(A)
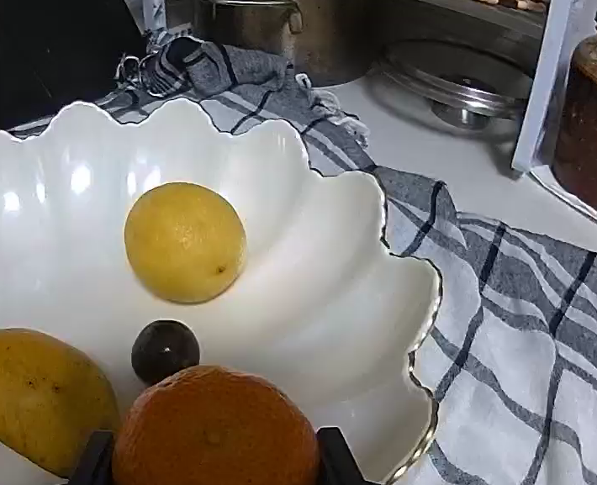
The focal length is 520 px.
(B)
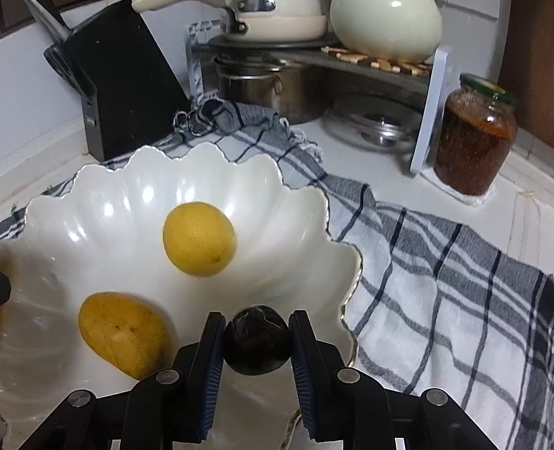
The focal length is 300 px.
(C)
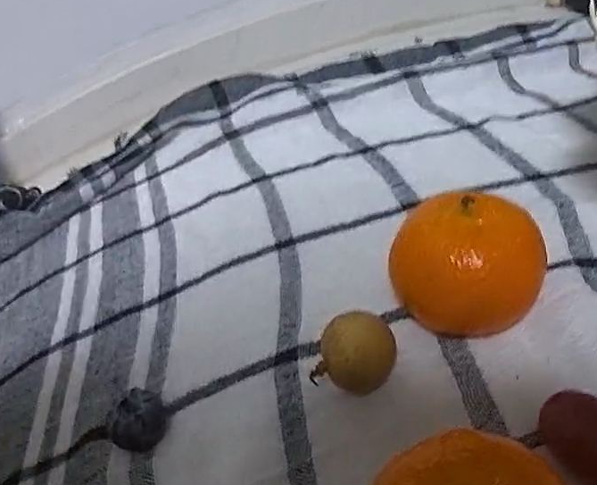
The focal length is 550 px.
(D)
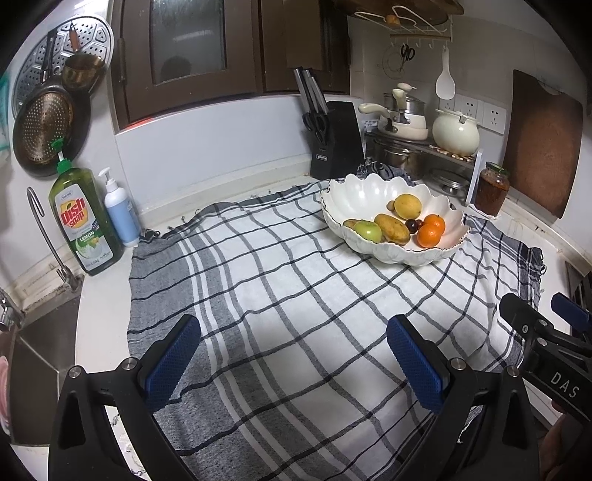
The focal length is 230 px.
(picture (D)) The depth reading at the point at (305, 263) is fourteen inches.
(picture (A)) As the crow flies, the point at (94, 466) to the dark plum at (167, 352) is four inches.
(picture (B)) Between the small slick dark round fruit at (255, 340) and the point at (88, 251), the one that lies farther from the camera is the point at (88, 251).
